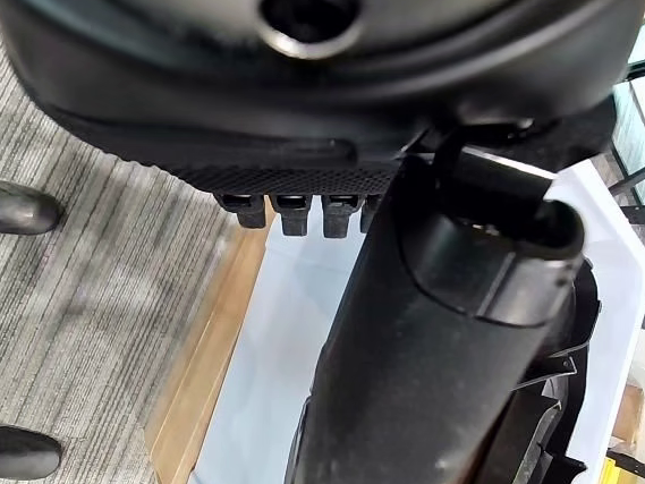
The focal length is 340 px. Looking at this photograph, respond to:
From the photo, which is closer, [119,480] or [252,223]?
[252,223]

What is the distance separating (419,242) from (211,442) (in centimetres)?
45.8

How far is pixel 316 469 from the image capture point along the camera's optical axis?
0.251ft

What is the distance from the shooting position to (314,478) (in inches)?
3.04

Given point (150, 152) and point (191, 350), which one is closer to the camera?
point (150, 152)

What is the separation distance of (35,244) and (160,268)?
15.3 cm

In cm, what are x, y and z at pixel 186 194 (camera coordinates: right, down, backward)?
(-21.1, -7.3, -53.9)

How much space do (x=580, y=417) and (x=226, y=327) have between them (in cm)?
46.7

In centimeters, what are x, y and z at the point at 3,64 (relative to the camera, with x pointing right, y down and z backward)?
(-39.5, -22.0, -43.3)

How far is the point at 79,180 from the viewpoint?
0.478 meters

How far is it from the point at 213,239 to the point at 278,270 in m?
0.196

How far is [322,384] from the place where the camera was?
7.5 cm

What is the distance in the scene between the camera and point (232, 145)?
0.062 metres

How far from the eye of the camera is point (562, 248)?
5.3 centimetres

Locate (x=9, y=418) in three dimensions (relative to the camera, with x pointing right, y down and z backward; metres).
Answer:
(-0.423, 0.239, -0.457)

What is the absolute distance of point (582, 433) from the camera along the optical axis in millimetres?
405

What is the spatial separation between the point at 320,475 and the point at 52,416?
58.8cm

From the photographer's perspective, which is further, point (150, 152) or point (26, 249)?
point (26, 249)

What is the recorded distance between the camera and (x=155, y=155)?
0.064 meters

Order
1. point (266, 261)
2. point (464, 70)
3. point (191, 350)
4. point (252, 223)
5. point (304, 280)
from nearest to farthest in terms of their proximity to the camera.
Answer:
1. point (464, 70)
2. point (252, 223)
3. point (304, 280)
4. point (266, 261)
5. point (191, 350)

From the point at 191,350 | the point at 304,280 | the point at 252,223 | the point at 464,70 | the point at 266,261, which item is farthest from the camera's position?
the point at 191,350

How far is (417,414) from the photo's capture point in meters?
0.064

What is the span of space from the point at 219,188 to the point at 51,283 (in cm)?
50.7
